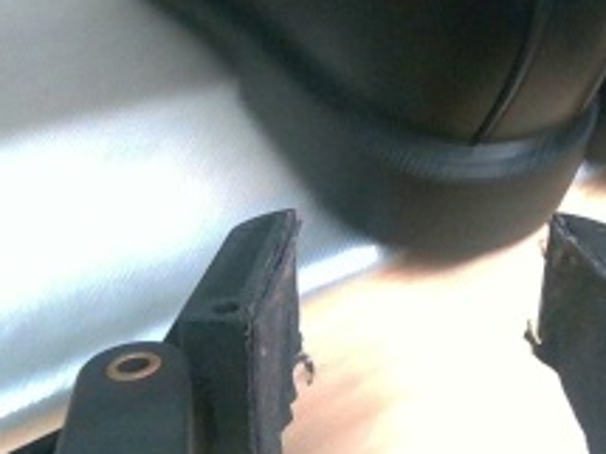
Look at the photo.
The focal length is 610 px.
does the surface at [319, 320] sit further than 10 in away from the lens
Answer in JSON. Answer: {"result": false}
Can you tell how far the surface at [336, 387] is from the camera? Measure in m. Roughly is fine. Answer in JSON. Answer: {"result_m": 0.16}
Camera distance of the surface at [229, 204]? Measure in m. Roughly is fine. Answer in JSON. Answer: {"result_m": 0.18}
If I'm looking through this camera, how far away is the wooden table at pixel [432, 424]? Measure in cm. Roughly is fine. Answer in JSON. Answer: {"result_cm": 15}
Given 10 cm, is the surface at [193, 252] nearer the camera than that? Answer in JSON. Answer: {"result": false}
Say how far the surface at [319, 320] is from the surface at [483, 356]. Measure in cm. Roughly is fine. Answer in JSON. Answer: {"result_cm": 5}
